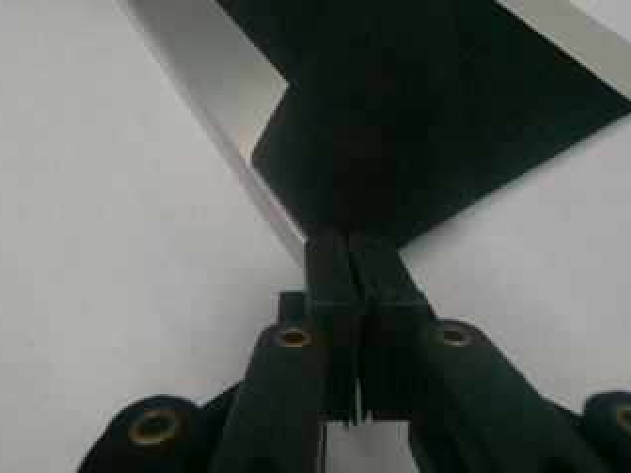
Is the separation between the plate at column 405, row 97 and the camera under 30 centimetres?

Yep.

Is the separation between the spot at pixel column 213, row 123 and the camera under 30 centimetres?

Yep.

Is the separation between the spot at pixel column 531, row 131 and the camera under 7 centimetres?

Nope.

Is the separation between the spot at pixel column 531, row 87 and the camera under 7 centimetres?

Nope.

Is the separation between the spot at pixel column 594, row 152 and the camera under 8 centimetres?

Nope.

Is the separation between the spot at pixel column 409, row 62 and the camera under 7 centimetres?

Nope.

